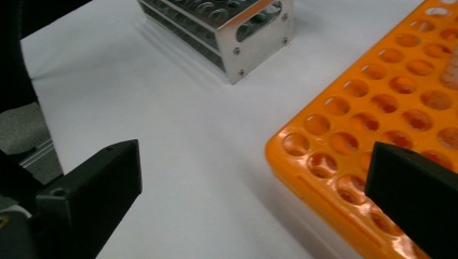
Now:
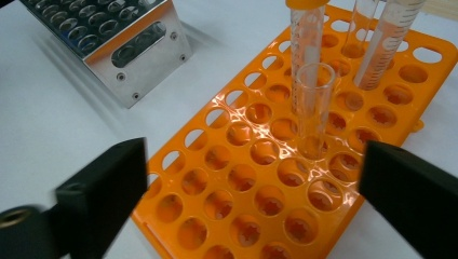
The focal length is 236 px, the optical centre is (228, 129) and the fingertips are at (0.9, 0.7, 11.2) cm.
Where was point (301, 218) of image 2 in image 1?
out of view
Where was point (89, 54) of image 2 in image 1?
[222, 24]
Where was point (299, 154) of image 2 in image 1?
out of view
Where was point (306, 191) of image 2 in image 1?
out of view
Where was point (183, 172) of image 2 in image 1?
[331, 132]
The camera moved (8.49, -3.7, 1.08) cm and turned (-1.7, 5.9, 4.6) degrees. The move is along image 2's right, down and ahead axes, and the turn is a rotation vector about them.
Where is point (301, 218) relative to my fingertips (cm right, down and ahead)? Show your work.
In image 1: out of view, so can't triangulate
Estimated depth ≈ 13.5 cm
Right of the camera = (x - centre x) · depth / focal length = (301 - 228) · 13.5 / 236 = 4.2 cm
Down from the camera = (y - centre y) · depth / focal length = (218 - 129) · 13.5 / 236 = 5.1 cm
Offset = (right, down, depth) - fingertips = (4.2, 5.1, 13.5) - (0.9, 0.7, 11.2) = (3.3, 4.4, 2.3) cm
Between the fingers? no
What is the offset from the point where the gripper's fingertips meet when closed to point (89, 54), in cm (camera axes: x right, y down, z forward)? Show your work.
In image 1: (222, 24)
Lens distortion: small
With the camera's turn undone = (222, 24) rotated by (1.7, -5.9, -4.6) degrees = (188, 16)
Shift in x = 188 - 89 = 99 px
Pixels from centre = 188 - 228 = -40 px
Depth = (focal length · move right - pixels from centre · move ahead) / shift = (236 · 8.49 - (-40) · 1.08) / 99 = (2003.64 - (-43.2)) / 99 = 2046.84 / 99 = 20.7 cm
Right of the camera ≈ -12.4 cm
Down from the camera ≈ -6.6 cm
Offset = (right, down, depth) - fingertips = (-12.4, -6.6, 20.7) - (0.9, 0.7, 11.2) = (-13.3, -7.3, 9.5) cm
Between the fingers? no
